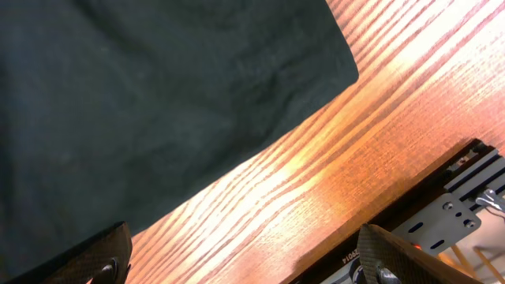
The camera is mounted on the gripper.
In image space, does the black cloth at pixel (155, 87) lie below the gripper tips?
no
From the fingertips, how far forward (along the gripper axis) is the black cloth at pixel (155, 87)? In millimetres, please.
122 mm
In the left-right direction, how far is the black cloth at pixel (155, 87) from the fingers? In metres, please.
left: 0.073 m
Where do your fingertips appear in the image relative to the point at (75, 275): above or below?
above
